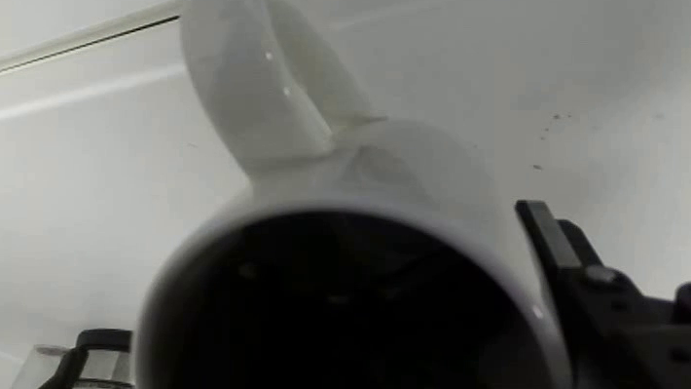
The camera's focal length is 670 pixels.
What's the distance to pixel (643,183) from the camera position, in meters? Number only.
0.323
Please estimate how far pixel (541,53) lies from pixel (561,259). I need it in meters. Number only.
0.153
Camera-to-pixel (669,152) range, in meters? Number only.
0.299
